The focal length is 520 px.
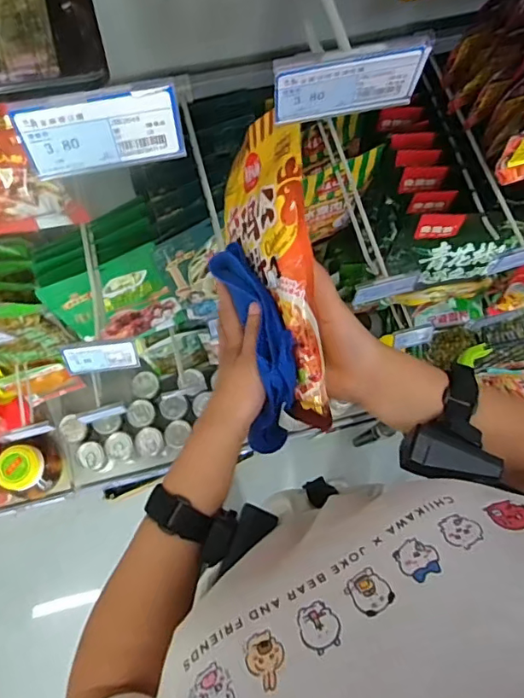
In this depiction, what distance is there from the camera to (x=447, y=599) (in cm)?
23.7

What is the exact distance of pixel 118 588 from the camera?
386mm

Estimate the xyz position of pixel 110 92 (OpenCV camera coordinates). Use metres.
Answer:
(-0.074, -0.125, 0.251)

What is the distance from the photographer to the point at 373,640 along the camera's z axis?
0.774 ft

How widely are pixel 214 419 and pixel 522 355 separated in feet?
3.843

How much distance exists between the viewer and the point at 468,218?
72.6 centimetres

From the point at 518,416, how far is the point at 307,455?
3.513 ft

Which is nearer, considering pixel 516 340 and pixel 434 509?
pixel 434 509

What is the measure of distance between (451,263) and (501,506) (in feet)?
1.917

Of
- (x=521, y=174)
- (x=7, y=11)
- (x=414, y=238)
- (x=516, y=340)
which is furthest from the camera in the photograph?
(x=516, y=340)

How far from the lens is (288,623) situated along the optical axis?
257 mm

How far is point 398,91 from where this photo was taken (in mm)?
293

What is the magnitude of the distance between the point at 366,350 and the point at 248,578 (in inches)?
7.75

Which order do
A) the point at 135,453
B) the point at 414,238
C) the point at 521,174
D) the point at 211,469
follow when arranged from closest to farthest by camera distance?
the point at 211,469, the point at 521,174, the point at 414,238, the point at 135,453

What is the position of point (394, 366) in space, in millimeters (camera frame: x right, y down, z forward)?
(106, 14, 414)

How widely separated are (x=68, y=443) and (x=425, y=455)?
3.395ft

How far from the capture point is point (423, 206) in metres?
0.734

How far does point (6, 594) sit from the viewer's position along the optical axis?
1449mm

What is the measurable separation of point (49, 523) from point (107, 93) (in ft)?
4.479

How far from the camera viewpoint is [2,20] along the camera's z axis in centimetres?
25.4

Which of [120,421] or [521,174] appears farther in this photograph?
[120,421]

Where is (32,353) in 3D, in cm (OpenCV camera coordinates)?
(-36.9, 0.8, 83.2)

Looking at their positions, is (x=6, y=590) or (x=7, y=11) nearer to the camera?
(x=7, y=11)
